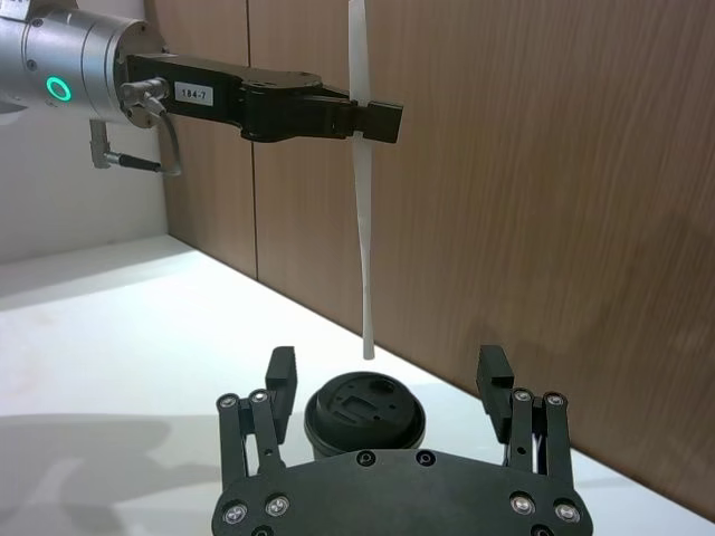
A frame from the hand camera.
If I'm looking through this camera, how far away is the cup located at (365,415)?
Approx. 31 cm.
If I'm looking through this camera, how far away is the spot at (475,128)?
Approx. 43 cm.
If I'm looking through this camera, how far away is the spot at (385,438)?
Approx. 30 cm.
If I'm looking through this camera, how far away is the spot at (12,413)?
Approx. 46 cm.
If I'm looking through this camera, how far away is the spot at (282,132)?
Approx. 27 cm.
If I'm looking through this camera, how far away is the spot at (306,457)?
Approx. 42 cm.
